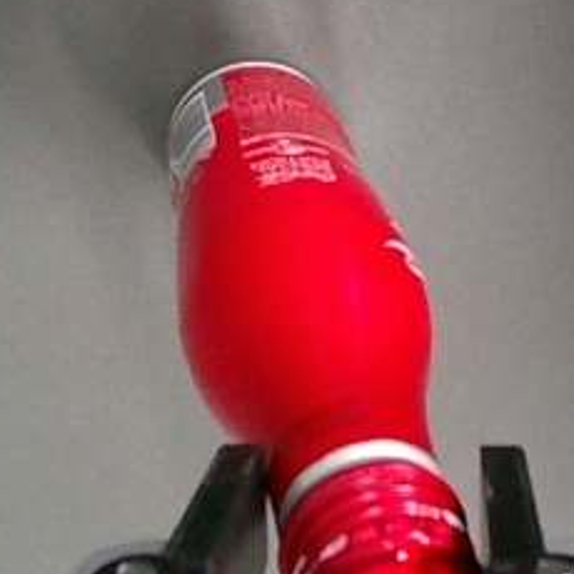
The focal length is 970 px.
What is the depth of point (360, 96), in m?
0.30
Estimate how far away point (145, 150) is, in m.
0.29
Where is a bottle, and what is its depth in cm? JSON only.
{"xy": [298, 288], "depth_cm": 18.3}
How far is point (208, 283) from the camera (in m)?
0.19
